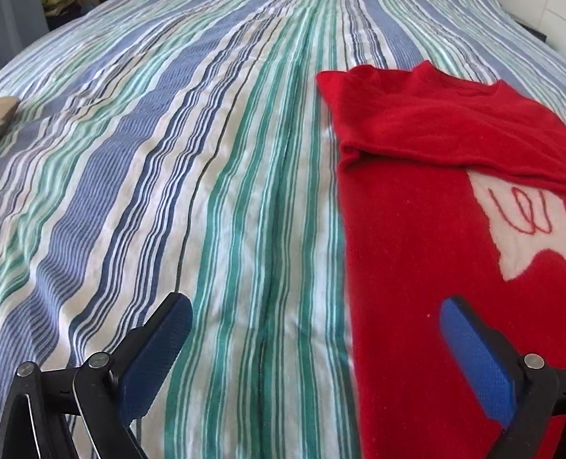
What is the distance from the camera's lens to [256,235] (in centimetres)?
19.7

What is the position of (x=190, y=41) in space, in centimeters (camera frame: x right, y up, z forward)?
(-15.8, 29.9, 40.7)

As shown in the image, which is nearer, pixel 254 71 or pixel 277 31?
pixel 254 71

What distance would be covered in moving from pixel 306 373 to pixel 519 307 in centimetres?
14.7

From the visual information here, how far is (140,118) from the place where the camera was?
27.6cm

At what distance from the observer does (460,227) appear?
191 mm

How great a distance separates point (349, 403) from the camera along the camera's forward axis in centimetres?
13.0

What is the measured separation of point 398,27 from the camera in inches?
18.60

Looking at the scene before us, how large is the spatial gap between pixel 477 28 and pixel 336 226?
89.3cm

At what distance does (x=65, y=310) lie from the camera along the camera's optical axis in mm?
157

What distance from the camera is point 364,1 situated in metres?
0.697

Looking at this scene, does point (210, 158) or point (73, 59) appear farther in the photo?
point (73, 59)

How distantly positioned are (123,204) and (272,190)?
0.117 m

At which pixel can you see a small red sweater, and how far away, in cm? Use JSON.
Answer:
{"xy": [421, 219], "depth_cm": 19.6}

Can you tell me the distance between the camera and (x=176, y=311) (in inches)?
3.86

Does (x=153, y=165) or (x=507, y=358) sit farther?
(x=153, y=165)

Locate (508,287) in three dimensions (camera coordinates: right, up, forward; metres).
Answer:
(0.152, -0.043, 0.162)

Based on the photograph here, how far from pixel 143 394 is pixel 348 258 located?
0.139 metres

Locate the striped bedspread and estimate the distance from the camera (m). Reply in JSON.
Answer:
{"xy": [172, 180], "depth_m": 0.223}
